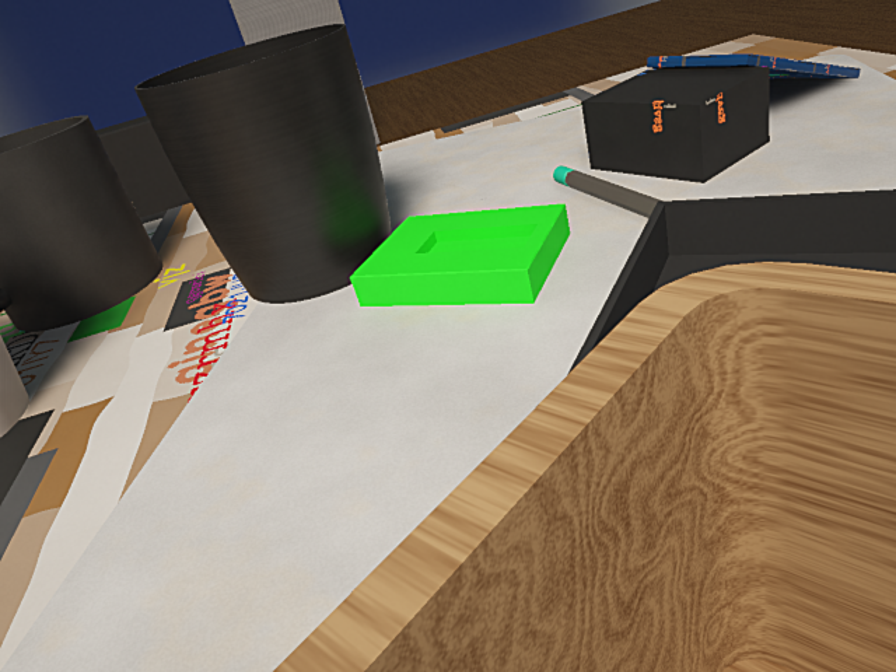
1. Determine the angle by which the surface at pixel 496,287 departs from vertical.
0 deg
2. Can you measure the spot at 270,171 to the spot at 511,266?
100 mm
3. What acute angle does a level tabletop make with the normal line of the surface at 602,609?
0 deg
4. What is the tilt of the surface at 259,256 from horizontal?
82 deg
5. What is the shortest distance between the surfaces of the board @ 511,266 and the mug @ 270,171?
6 mm
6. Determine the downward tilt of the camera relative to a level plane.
30 deg
